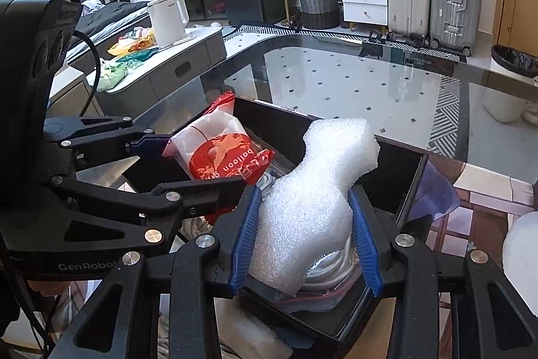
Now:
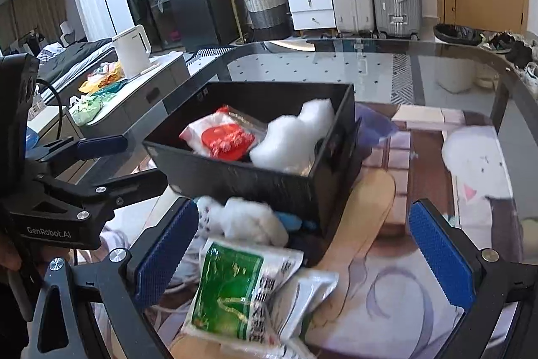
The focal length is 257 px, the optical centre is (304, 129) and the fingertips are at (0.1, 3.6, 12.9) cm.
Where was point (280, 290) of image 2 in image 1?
out of view
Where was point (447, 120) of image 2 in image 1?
[515, 198]
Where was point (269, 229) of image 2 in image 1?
[266, 355]
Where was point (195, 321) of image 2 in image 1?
out of view
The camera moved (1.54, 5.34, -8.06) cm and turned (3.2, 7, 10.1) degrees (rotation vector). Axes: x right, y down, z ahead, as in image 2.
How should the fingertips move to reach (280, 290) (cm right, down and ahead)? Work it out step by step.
In image 1: out of view, so can't triangulate
Estimated depth: about 14.3 cm
Right of the camera: about -1.5 cm
Down from the camera: about 10.4 cm
Offset = (right, down, depth) - fingertips = (-1.5, 10.4, 14.3) - (0.1, 3.6, 12.9) = (-1.6, 6.8, 1.4) cm
Between the fingers? no
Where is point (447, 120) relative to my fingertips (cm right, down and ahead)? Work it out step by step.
In image 1: (515, 198)
Lens distortion: too large to triangulate
Estimated depth: about 28.4 cm
Right of the camera: about 17.8 cm
Down from the camera: about -1.2 cm
Offset = (right, down, depth) - fingertips = (17.8, -1.2, 28.4) - (0.1, 3.6, 12.9) = (17.7, -4.8, 15.5) cm
Between the fingers? no
